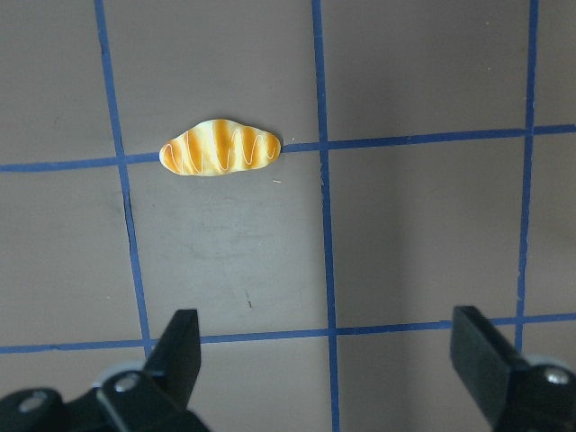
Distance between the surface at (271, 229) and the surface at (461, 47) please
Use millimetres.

301 millimetres

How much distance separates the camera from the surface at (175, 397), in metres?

0.113 metres

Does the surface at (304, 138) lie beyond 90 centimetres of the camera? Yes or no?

no

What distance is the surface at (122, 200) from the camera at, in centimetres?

50.7 centimetres

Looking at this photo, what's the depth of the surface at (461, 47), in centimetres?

47.1 centimetres

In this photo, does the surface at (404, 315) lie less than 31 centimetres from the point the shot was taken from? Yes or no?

no

